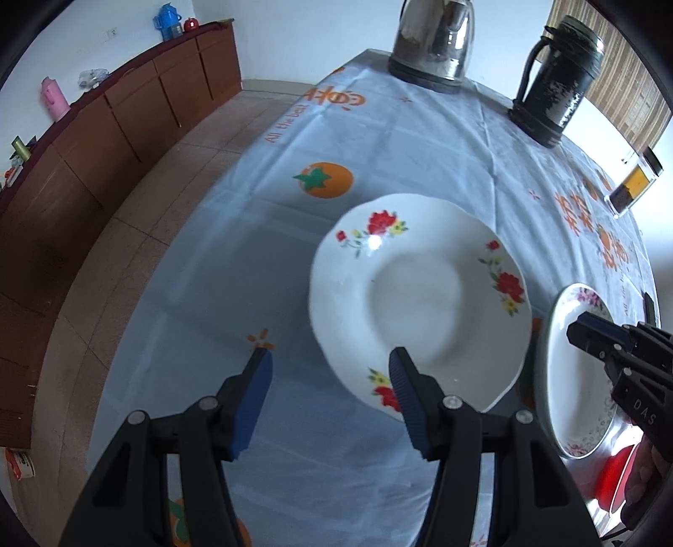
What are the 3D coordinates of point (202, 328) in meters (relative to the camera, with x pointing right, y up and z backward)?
(-0.098, -0.031, -0.180)

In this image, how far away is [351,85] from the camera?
33.5 cm

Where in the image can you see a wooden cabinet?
[105,126]

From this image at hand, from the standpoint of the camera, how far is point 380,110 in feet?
0.992

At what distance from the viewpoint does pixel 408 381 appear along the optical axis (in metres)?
0.090

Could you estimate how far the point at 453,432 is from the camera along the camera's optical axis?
0.060m

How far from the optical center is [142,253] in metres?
1.094

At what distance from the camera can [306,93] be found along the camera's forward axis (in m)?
0.315

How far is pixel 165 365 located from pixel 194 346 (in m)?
0.032

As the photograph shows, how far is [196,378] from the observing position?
0.165m

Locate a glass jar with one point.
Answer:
(635,181)

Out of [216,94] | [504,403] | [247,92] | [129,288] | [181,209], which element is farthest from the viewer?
[247,92]

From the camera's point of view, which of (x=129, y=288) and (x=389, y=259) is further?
(x=129, y=288)

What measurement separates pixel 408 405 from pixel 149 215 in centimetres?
160.7

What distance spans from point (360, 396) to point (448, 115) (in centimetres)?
42.7

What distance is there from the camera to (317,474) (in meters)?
0.144

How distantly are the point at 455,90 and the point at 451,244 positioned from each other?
416 millimetres

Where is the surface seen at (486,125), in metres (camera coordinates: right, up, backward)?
(0.275, 0.284, -0.321)

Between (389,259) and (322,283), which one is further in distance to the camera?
(389,259)
